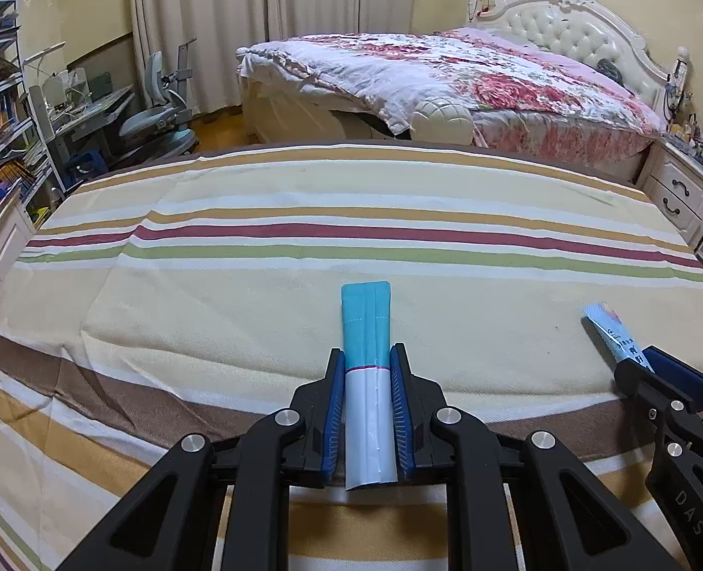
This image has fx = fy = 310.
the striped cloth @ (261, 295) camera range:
0.16 meters
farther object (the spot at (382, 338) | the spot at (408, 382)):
the spot at (382, 338)
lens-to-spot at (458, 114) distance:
0.35 meters
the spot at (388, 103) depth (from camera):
0.42 meters
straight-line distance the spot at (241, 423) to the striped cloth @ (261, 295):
0.07 meters
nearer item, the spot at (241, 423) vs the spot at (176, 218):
the spot at (241, 423)
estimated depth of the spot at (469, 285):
0.16 meters
